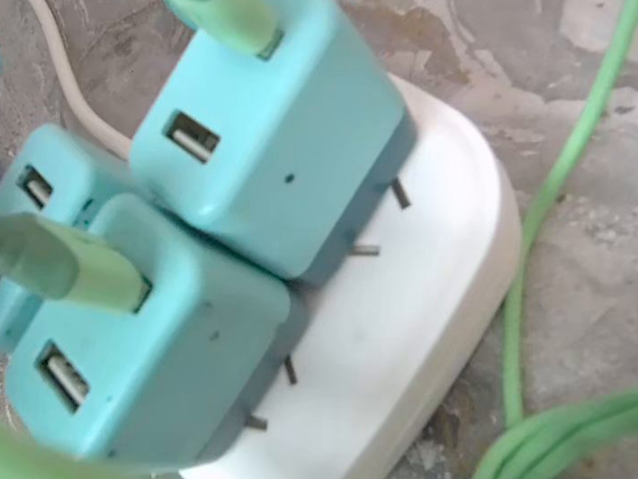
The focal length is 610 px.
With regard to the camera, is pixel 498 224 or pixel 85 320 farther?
pixel 498 224

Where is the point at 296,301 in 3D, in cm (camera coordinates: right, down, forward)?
(-0.5, 1.1, 12.1)

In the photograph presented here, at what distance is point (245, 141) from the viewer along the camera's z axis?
0.092m

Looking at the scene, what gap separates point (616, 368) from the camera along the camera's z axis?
0.436 feet

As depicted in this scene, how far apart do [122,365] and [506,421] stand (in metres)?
0.085

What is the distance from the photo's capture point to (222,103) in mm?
95

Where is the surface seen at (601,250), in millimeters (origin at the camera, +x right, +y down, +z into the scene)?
(60, 2, 140)

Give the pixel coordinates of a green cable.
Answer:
[103, 273]

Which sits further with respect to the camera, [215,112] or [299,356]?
[299,356]

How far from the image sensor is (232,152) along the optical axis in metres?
0.093

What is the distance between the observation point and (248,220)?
0.321 feet

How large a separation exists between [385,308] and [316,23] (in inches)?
2.22

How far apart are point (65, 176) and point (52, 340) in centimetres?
2.9

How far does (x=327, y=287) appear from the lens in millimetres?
130

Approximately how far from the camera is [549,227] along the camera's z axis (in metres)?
0.146

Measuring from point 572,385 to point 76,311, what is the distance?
102mm

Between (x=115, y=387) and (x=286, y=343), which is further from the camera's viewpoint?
(x=286, y=343)

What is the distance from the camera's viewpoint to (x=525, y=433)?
0.127m
